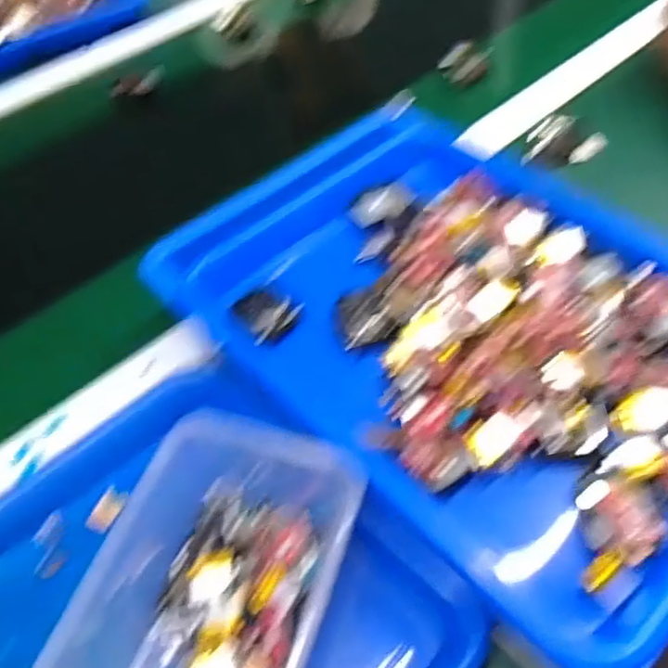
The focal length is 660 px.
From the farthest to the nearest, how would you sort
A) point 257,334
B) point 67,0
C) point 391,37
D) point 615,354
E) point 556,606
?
point 391,37 > point 67,0 > point 257,334 > point 615,354 > point 556,606

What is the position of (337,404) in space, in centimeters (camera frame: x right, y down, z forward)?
(0.2, 4.1, 38.4)

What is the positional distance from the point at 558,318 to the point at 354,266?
14.2cm

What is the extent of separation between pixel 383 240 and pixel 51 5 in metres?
0.583

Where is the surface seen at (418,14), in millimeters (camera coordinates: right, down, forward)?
(220, -830, 1719)

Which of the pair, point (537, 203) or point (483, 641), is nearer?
point (483, 641)

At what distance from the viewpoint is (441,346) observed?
394 mm

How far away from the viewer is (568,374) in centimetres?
35.7

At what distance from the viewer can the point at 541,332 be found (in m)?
0.369

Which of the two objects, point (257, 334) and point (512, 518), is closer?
point (512, 518)

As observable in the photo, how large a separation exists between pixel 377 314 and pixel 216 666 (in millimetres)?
214

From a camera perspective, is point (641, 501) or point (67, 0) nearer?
point (641, 501)

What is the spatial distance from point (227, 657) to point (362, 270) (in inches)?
9.72

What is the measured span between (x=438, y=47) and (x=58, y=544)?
167.5 cm

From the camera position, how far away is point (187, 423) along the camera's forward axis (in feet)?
1.188

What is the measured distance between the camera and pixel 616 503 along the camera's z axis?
0.330 m

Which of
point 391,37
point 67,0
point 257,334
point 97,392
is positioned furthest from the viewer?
point 391,37

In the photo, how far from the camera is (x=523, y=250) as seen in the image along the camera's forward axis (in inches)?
16.87

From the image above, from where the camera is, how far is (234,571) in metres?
0.353

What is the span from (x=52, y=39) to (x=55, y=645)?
2.284ft

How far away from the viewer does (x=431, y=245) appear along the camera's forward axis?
41.7 cm

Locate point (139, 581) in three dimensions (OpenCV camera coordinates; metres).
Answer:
(-0.109, 0.139, 0.371)

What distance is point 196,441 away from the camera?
0.364 meters
